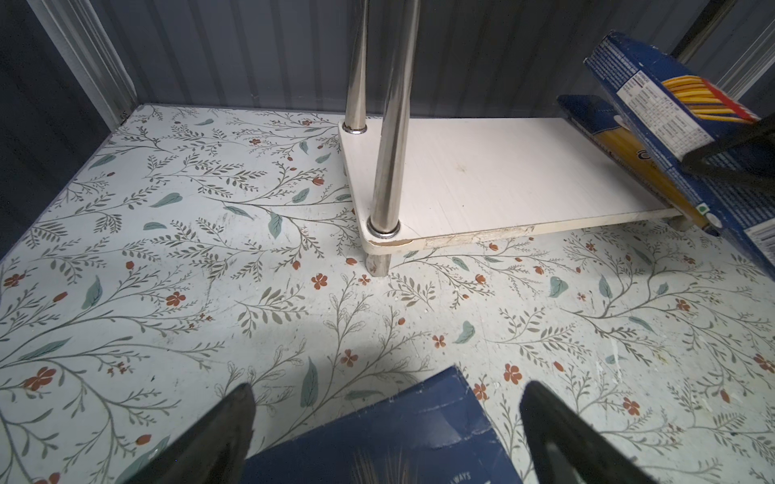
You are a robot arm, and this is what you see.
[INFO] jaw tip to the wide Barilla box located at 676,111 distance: 0.364 meters
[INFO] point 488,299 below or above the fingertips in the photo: above
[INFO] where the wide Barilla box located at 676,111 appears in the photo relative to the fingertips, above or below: above
